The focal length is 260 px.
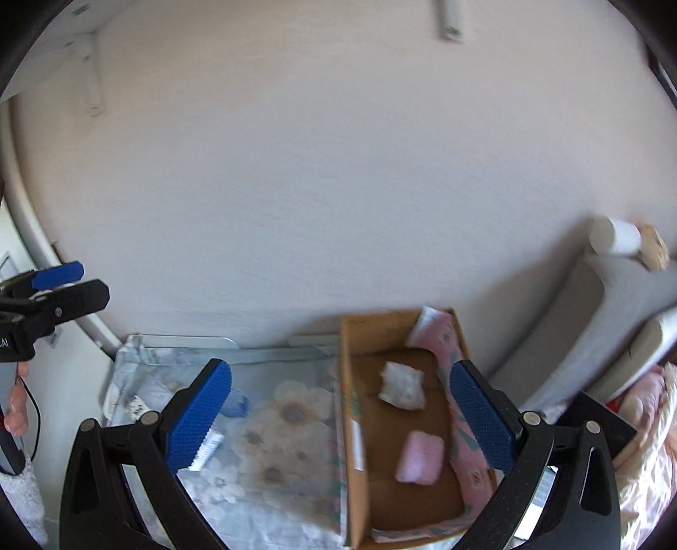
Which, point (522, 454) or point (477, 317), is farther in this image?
point (477, 317)

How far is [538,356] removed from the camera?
14.43 inches

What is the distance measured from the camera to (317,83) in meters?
0.174

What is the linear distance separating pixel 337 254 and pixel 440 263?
5.36 inches

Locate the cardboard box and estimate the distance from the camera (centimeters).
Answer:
(347, 406), 27.8 centimeters

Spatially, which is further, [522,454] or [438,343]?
[438,343]

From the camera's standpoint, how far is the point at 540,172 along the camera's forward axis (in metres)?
0.220

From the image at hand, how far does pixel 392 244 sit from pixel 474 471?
0.306 m

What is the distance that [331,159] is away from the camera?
22.8cm

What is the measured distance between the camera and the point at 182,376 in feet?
1.350

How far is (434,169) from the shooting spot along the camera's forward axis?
23.4 centimetres

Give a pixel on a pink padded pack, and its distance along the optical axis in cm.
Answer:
[419,456], 27.6 cm

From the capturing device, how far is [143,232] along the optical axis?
0.877ft

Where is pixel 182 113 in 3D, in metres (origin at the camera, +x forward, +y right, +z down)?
(0.176, -0.150, -0.171)

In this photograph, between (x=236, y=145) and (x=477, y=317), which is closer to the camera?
(x=236, y=145)

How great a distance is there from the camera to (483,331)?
43.5cm

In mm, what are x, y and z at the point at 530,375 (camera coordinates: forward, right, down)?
(386, 381, 170)

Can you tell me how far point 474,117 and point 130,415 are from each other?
0.697 meters

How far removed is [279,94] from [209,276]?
9.75 inches
